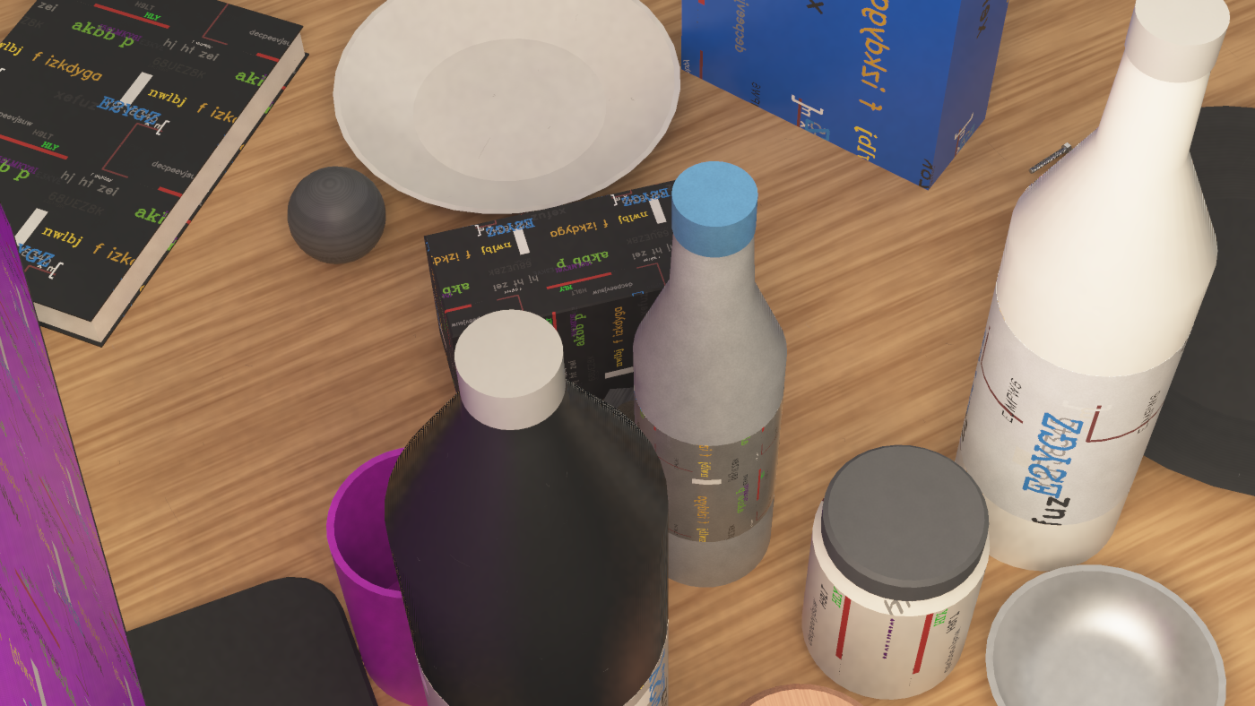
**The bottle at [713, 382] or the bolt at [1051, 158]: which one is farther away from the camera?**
the bolt

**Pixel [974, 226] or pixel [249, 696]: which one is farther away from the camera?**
pixel [974, 226]

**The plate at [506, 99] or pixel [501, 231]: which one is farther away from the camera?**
the plate at [506, 99]

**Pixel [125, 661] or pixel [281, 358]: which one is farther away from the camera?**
pixel [281, 358]

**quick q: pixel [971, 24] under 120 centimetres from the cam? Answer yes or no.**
yes

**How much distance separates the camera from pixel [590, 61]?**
100.6 centimetres

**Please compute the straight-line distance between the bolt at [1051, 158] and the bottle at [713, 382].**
33.6 centimetres

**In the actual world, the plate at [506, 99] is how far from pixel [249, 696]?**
35.8 centimetres

